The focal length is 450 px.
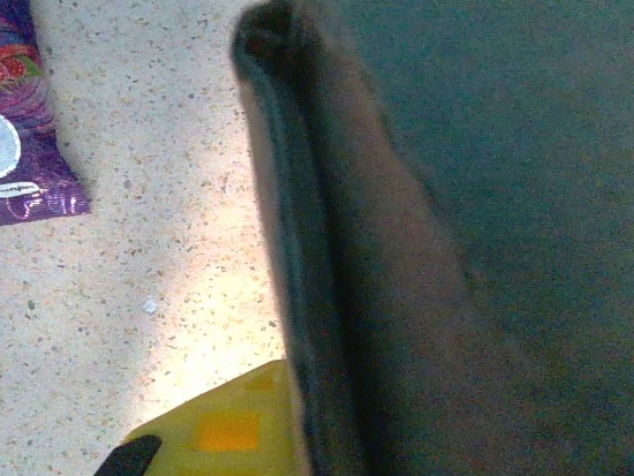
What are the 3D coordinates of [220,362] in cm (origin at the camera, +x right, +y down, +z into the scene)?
(-5.8, 7.5, 26.9)

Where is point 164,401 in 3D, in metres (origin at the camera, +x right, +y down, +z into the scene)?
(-0.090, 0.097, 0.263)

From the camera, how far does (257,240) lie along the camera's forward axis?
0.886 ft

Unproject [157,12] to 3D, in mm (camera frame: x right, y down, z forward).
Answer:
(-92, -130, 249)

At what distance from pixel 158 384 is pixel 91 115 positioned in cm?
15.9

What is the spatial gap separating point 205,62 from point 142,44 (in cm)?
3.7

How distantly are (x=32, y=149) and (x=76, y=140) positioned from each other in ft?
0.094

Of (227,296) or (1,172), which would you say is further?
(227,296)

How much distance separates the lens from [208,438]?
6.9 centimetres

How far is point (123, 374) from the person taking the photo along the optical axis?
25.7cm

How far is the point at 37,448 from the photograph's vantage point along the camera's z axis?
9.80 inches

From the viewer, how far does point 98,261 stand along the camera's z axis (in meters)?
0.251

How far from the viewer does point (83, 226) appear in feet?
0.813

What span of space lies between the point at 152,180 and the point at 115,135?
0.106 ft

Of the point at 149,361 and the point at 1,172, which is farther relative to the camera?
the point at 149,361

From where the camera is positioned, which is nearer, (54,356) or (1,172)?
(1,172)

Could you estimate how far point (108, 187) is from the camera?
0.819 ft

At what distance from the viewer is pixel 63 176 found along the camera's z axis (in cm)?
22.9

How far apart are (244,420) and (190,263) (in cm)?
20.1

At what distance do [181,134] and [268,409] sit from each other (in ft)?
0.709

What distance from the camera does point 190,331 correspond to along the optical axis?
26.4cm
